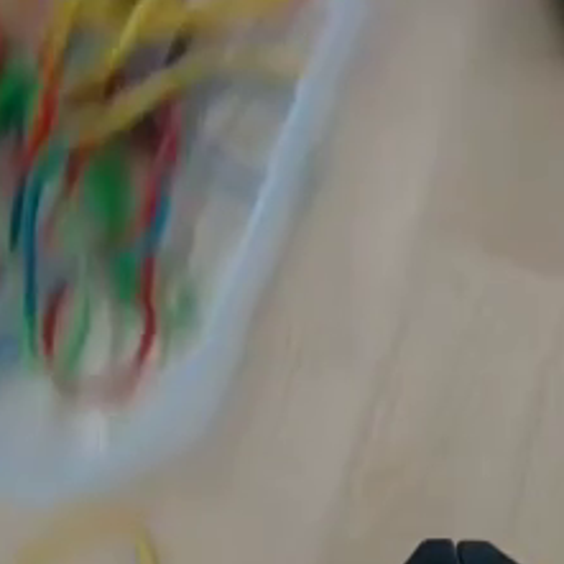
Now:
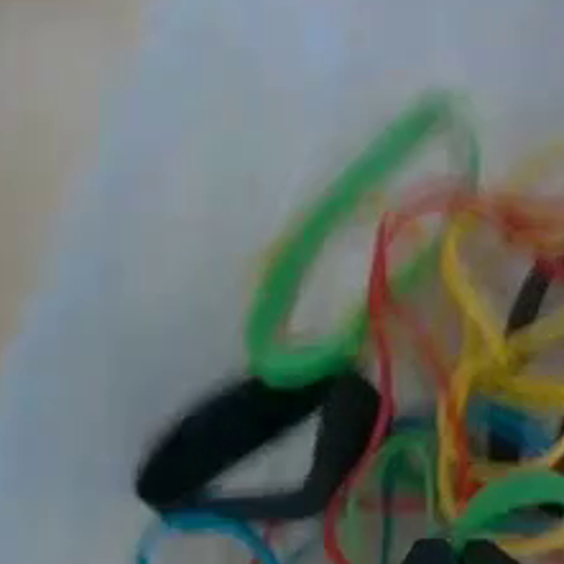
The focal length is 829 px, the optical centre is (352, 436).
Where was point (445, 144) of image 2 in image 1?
out of view
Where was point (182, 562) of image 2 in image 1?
out of view
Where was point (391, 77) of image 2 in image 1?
out of view
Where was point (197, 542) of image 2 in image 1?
out of view
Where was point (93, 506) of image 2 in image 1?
out of view
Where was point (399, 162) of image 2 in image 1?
out of view
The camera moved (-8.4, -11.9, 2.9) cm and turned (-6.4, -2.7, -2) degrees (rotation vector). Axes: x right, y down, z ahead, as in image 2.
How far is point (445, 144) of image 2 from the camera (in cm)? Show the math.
Match in image 1: out of view, so can't triangulate
Estimated depth ≈ 19.6 cm
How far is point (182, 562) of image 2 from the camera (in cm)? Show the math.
Match in image 1: out of view, so can't triangulate
Estimated depth ≈ 19.7 cm
